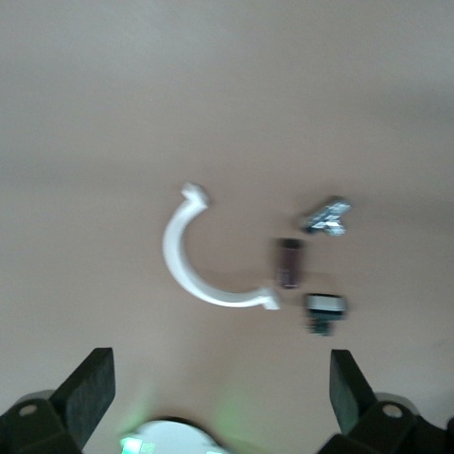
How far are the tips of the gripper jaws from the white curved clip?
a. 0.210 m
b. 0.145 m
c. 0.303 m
c

